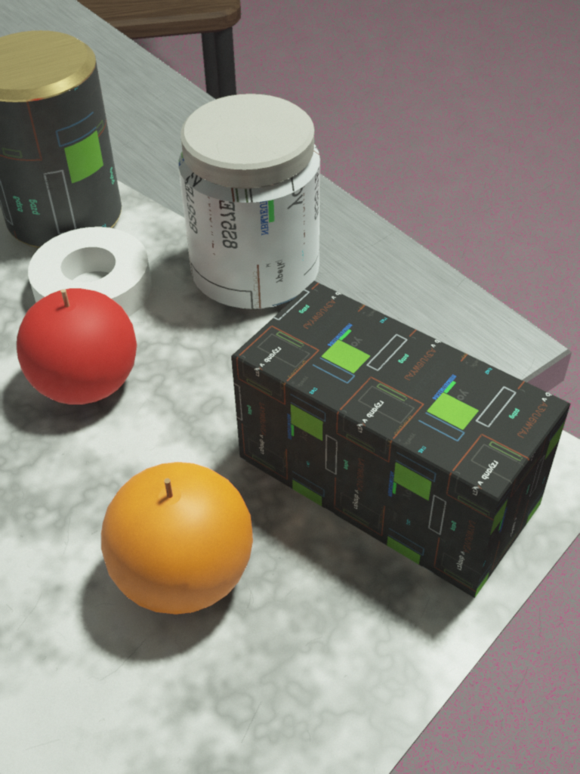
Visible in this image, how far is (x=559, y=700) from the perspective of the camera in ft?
3.75

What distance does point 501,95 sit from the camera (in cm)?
206.7

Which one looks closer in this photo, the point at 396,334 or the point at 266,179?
the point at 396,334

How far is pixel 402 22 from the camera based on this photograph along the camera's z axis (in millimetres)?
2298

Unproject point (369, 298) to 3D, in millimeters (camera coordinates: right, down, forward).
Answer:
(47, -52, 564)

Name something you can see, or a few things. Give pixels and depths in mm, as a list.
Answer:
- can [53,139]: 536 mm
- box [396,432]: 395 mm

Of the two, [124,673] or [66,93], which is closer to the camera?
[124,673]

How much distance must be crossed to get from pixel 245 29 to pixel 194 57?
0.17 meters

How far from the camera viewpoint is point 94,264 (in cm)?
57.7

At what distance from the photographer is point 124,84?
2.410ft

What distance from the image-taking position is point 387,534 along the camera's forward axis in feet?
1.44

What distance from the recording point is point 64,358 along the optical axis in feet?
1.54

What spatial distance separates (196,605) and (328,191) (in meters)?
0.33

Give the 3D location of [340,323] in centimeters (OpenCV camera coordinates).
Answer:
(2.3, -2.9, 43.9)

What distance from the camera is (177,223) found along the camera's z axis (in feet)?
2.01

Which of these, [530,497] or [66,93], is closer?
[530,497]

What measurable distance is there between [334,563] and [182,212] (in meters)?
0.28

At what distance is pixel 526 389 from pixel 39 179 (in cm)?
30.9
